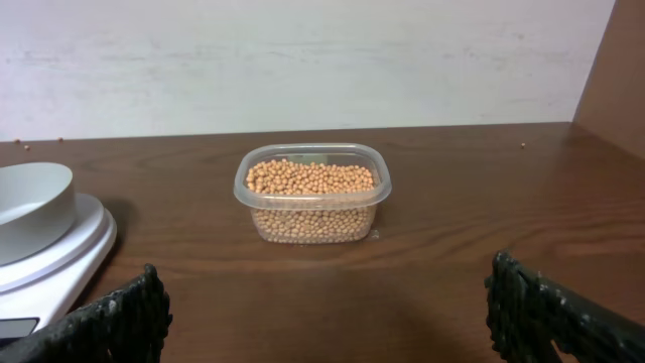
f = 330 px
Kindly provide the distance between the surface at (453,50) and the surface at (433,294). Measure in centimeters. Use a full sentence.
As the crow flies, the surface at (453,50) to the surface at (433,294) is 43.7 cm.
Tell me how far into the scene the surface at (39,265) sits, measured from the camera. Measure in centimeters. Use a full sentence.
The photo places the surface at (39,265) at a depth of 28.1 cm.
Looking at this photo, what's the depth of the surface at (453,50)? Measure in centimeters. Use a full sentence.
From the viewpoint of this photo, the surface at (453,50) is 55.8 cm away.
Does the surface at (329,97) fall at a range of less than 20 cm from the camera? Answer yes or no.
no
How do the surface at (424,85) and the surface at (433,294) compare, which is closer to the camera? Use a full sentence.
Of the surface at (424,85) and the surface at (433,294), the one in front from the camera's view is the surface at (433,294).
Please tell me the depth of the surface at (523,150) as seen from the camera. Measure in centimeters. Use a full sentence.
The distance between the lens and the surface at (523,150) is 53.5 cm.
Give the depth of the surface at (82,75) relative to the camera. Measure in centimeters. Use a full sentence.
The surface at (82,75) is at a depth of 53.9 cm.
